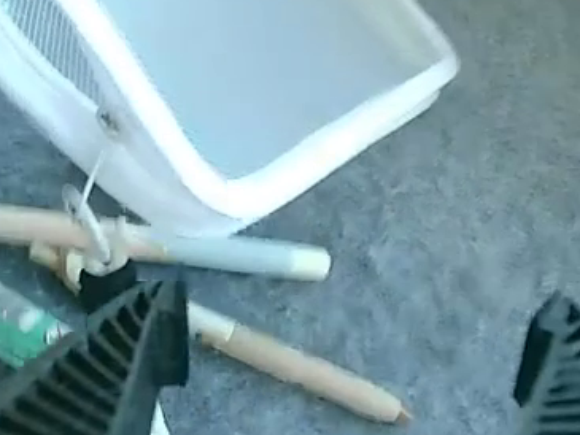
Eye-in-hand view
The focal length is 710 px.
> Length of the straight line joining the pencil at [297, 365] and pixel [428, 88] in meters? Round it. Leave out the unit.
0.14
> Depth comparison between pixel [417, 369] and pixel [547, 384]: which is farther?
pixel [417, 369]
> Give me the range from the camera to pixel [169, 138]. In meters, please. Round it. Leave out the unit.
0.19
